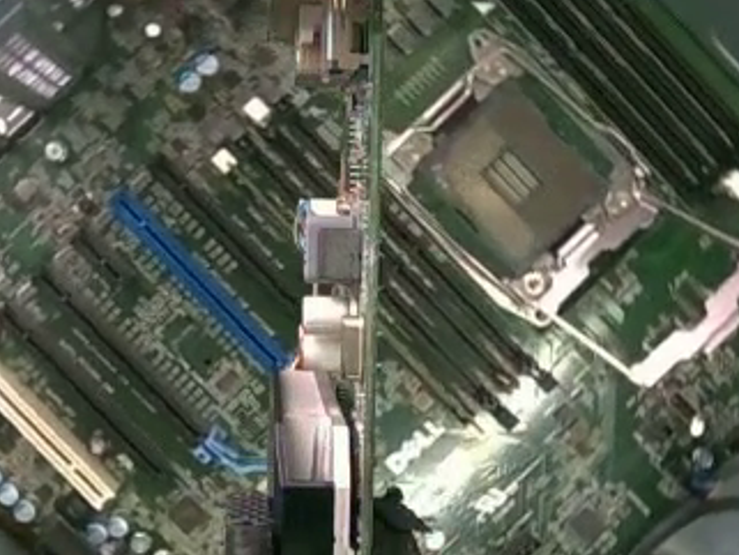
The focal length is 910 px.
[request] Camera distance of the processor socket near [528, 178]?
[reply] The camera's distance to the processor socket near [528, 178] comes out to 36.1 centimetres.
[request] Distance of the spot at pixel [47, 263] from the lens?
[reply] From the viewpoint of this photo, the spot at pixel [47, 263] is 33.9 centimetres away.
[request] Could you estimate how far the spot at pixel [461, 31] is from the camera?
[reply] The spot at pixel [461, 31] has a depth from the camera of 35.5 centimetres.
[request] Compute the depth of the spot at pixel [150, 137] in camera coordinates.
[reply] Looking through the camera, the spot at pixel [150, 137] is about 34.2 centimetres away.
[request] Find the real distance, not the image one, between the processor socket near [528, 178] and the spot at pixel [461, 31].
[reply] Going straight from the processor socket near [528, 178] to the spot at pixel [461, 31] covers 6.3 centimetres.
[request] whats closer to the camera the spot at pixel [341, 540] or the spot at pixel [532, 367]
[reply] The spot at pixel [341, 540] and the spot at pixel [532, 367] differ in depth, and the closer of them is the spot at pixel [341, 540].
